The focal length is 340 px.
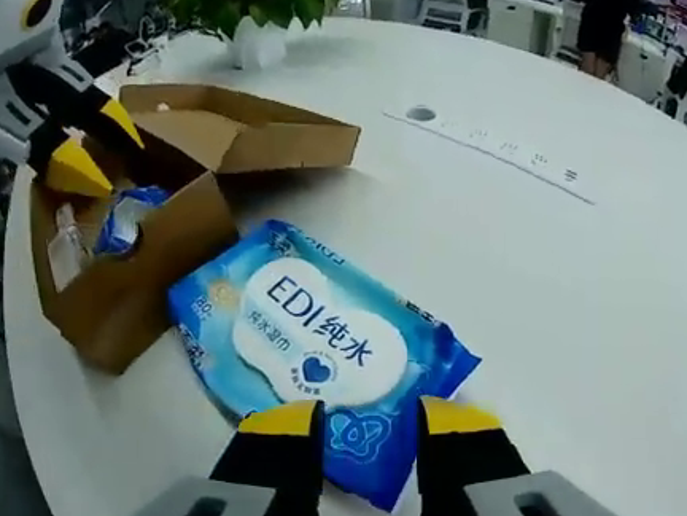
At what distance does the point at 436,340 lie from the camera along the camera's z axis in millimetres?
176

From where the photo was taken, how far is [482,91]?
473 mm

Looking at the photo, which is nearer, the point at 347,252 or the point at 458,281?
the point at 458,281

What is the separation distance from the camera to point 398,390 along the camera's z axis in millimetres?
163

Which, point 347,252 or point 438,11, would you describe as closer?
point 347,252

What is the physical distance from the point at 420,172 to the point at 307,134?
136mm

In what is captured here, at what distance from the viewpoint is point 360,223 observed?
0.291 m

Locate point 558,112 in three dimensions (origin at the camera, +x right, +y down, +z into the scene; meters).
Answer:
(0.350, -0.240, 0.429)

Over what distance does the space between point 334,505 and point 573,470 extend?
0.482 feet

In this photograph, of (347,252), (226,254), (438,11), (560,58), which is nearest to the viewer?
(226,254)

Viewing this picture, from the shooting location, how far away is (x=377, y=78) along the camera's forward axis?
1.715ft

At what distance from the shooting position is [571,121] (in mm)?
408

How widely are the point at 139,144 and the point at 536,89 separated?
0.624 metres

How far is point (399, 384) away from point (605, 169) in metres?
0.390

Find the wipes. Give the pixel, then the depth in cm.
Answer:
[317, 355], 17.8 cm

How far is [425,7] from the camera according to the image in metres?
2.517

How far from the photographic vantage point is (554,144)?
363 millimetres

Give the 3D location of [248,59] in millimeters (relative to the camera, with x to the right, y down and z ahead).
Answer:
(-217, -435, 628)
